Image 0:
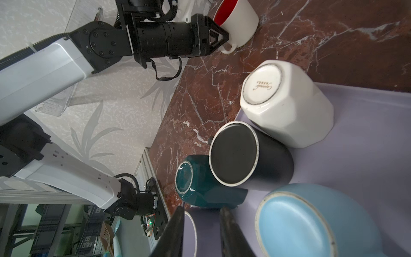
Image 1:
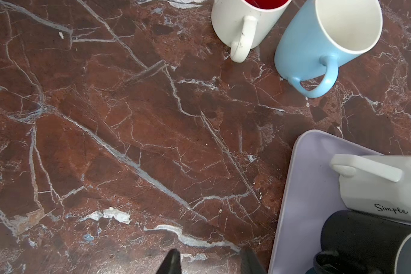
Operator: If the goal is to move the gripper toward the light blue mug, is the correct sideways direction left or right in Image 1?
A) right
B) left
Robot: A
